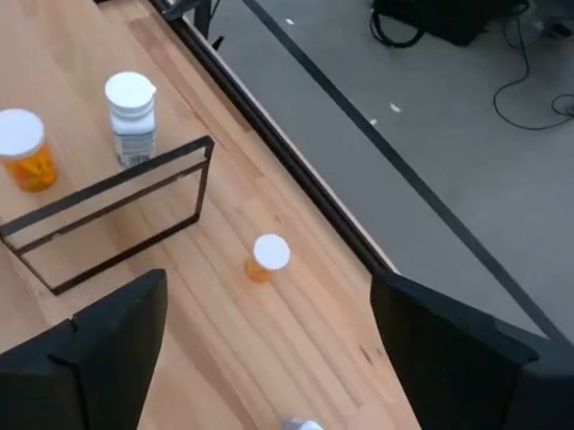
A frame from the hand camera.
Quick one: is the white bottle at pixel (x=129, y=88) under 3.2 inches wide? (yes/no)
yes
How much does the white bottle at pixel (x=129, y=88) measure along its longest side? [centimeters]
7.8 centimeters
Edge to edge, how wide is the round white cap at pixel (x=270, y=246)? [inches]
1.7 inches
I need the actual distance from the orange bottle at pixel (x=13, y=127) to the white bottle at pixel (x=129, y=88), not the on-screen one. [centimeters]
9.6 centimeters
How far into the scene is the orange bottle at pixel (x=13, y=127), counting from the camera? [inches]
12.0 inches
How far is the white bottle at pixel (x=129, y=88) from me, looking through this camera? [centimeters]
32.2 centimeters
